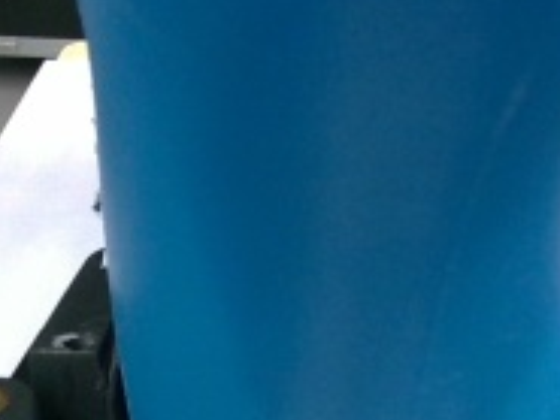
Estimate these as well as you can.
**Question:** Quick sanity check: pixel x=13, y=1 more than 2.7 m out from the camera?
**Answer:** Nope.

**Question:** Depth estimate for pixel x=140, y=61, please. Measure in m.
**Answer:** 0.046 m.

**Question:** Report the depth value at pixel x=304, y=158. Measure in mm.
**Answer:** 45 mm.

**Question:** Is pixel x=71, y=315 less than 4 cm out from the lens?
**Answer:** Nope.

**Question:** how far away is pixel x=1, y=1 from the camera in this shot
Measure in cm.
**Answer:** 170.5 cm.

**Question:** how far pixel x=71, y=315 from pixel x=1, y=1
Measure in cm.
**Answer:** 185.5 cm.

